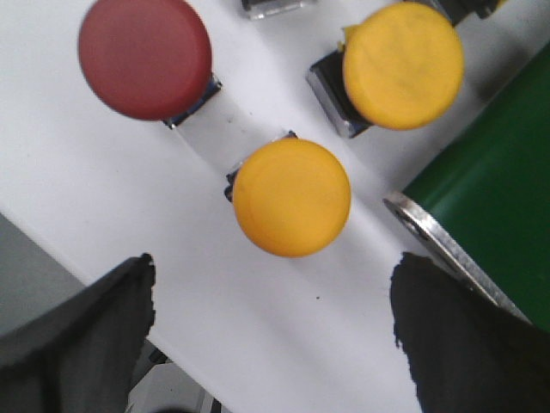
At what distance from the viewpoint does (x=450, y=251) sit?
0.145 metres

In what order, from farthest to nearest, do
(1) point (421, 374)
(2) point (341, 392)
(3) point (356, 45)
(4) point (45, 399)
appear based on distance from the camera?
(2) point (341, 392) > (3) point (356, 45) > (1) point (421, 374) > (4) point (45, 399)

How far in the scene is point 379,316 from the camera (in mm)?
222

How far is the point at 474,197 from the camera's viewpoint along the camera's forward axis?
0.473 feet

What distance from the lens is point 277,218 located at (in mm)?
134

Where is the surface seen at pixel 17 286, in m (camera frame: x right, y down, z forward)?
(-0.564, 0.216, 0.929)

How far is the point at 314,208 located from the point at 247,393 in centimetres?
13.5

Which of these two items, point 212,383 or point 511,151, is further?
point 212,383

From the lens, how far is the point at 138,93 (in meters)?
0.124

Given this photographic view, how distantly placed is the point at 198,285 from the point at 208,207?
0.130 feet

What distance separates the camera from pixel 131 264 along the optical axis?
111 mm

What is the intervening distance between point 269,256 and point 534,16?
178 millimetres

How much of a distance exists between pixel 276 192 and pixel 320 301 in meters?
0.106

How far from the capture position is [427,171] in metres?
0.152

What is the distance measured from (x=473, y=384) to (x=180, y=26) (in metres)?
0.115

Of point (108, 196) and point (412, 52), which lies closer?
point (412, 52)

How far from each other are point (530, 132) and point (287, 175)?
3.33 inches

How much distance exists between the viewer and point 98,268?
0.206 meters

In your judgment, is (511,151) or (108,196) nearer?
(511,151)

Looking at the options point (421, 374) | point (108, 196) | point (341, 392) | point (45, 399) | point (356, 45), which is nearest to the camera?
point (45, 399)

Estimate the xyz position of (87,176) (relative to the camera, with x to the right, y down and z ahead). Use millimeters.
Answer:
(-89, -5, 200)

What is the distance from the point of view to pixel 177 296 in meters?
0.211

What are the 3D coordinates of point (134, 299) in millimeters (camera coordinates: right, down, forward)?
(-35, 28, 106)
